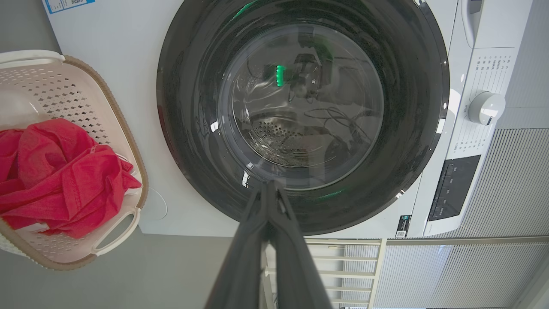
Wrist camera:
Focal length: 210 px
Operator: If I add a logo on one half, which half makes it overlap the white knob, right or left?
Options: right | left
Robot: right
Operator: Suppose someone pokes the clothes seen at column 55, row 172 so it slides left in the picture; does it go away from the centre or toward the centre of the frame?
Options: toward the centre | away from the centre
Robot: away from the centre
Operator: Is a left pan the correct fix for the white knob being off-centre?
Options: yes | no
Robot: no
